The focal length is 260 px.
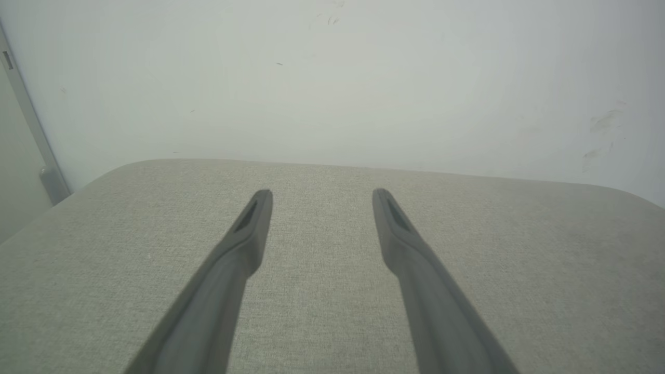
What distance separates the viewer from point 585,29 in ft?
1.729

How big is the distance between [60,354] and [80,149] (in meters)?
0.714

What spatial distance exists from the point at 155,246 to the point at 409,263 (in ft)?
0.975

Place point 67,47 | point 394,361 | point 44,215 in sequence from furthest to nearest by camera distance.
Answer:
point 67,47 > point 44,215 > point 394,361

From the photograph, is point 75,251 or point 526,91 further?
point 526,91

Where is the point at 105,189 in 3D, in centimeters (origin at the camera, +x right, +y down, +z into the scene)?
(-34.4, 1.8, 37.8)

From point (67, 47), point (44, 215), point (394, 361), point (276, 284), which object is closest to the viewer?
point (394, 361)

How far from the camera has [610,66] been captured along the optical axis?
0.562 metres

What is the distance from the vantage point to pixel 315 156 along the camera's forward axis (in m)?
0.671

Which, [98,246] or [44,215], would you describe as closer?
[98,246]

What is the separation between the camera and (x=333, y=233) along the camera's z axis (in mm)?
309

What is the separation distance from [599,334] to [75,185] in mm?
1126

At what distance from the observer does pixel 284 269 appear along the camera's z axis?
257 millimetres

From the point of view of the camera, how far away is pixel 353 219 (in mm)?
336

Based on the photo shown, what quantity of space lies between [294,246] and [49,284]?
0.235m

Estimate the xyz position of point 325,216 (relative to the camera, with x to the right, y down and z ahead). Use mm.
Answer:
(-7, 52, 339)

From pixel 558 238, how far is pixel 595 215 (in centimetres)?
14.3

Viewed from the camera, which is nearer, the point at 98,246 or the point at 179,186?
the point at 98,246

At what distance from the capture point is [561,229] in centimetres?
34.9

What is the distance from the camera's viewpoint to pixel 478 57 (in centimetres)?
55.8

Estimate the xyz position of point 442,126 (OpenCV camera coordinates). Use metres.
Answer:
(0.280, -0.129, 0.634)

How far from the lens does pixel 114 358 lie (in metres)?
0.177

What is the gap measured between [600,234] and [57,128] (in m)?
1.163
